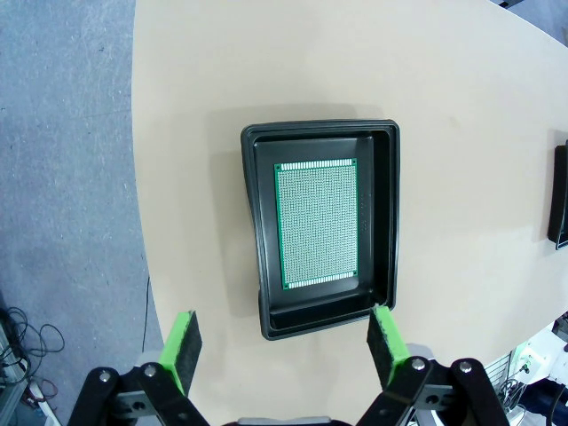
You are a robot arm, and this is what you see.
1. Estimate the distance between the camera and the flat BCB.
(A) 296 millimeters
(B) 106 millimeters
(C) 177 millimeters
(A) 296 millimeters
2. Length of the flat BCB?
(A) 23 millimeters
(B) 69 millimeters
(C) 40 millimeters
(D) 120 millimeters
(D) 120 millimeters
